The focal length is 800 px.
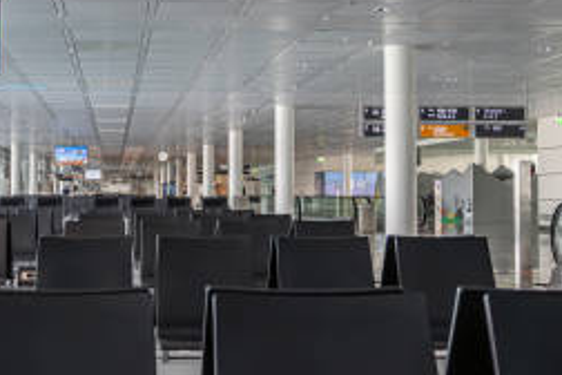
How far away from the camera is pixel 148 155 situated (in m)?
43.8

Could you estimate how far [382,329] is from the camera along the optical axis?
6.46ft

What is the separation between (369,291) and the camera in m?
1.97

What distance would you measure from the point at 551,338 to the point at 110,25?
28.2ft

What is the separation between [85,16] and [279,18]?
2359mm

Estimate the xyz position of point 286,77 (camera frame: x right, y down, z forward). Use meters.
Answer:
(0.07, -2.02, 14.63)

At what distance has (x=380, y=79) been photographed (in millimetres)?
15185

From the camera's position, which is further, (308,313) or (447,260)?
(447,260)

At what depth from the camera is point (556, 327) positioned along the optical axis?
204 centimetres

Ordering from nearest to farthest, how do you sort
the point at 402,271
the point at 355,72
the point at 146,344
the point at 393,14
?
the point at 146,344 → the point at 402,271 → the point at 393,14 → the point at 355,72

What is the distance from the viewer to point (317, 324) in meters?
1.93

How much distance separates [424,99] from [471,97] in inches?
40.1

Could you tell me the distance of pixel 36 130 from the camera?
87.2ft

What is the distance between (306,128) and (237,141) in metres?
2.24

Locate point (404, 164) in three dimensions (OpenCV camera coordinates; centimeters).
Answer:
(167, -35, 1156)

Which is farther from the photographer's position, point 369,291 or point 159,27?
point 159,27

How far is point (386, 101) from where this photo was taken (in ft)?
39.1

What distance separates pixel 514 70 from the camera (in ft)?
47.8

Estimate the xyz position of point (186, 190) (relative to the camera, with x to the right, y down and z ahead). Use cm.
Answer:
(-562, 18, 4673)

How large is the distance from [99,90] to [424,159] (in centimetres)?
2321

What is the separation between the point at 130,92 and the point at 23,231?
9.75 meters

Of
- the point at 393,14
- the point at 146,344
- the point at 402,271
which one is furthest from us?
the point at 393,14

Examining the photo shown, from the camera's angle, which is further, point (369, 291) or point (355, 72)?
point (355, 72)
